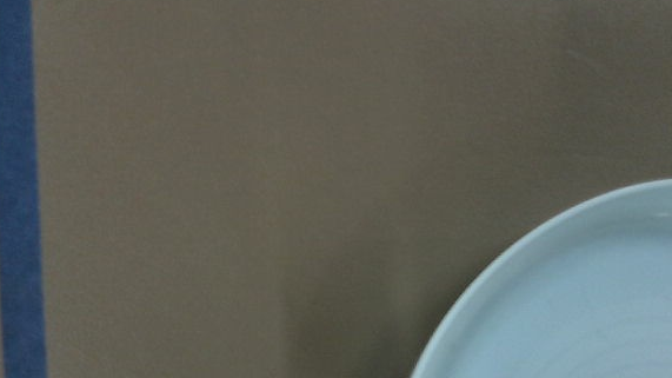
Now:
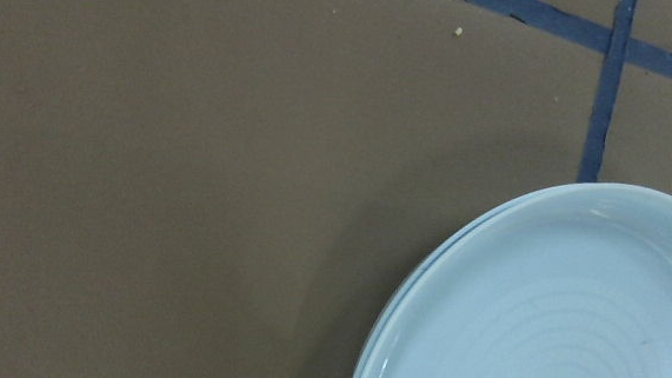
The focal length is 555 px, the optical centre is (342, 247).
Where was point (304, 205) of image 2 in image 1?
out of view
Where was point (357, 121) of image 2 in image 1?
out of view
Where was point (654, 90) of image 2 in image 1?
out of view
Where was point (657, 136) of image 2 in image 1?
out of view
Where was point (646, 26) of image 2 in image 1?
out of view
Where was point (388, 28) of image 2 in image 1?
out of view
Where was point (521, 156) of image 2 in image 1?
out of view
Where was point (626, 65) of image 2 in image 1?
out of view
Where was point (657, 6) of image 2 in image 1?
out of view
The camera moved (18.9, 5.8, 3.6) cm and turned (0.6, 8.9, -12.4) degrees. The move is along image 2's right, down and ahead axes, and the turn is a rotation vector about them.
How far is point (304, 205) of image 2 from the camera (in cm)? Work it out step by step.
Same point in image 1: out of view, so can't triangulate
Depth ≈ 17.7 cm
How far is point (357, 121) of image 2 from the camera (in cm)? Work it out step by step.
Same point in image 1: out of view, so can't triangulate
Depth ≈ 18.0 cm
